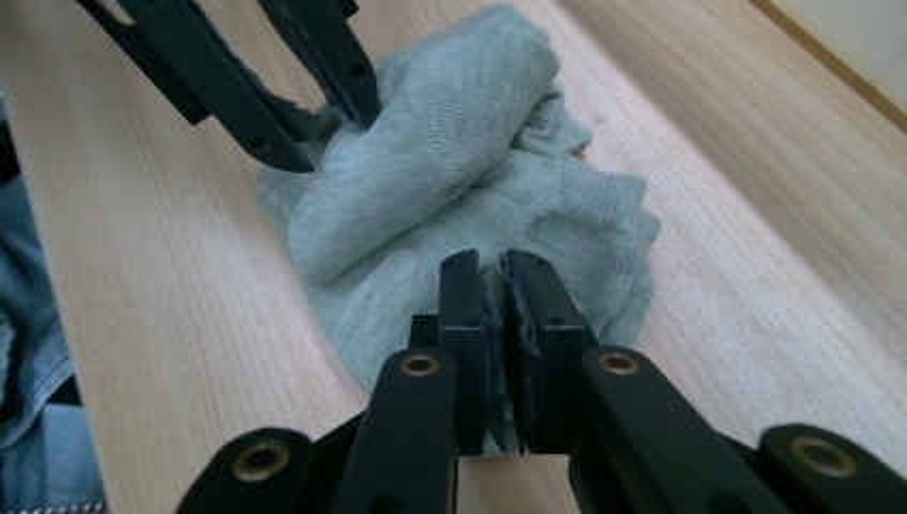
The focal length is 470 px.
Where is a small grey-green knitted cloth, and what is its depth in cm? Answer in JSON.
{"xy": [460, 176], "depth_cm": 8.7}
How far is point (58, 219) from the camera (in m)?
0.143
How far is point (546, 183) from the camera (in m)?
0.094
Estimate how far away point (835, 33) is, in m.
0.118
